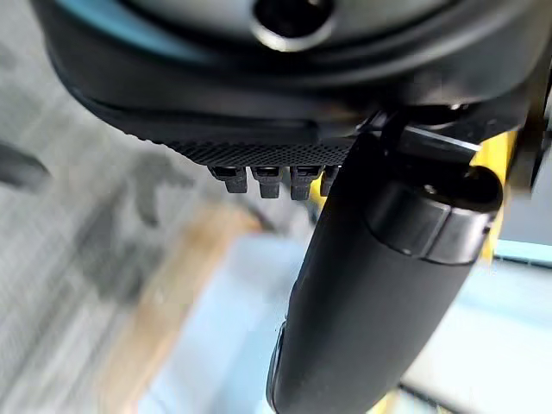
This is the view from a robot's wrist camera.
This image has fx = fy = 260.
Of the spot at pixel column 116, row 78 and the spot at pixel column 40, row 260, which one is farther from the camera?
spot at pixel column 40, row 260
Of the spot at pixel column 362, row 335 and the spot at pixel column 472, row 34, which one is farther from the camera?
spot at pixel column 362, row 335
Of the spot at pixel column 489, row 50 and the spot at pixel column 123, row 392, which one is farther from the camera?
spot at pixel column 123, row 392
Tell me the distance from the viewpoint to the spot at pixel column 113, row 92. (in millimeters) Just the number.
55
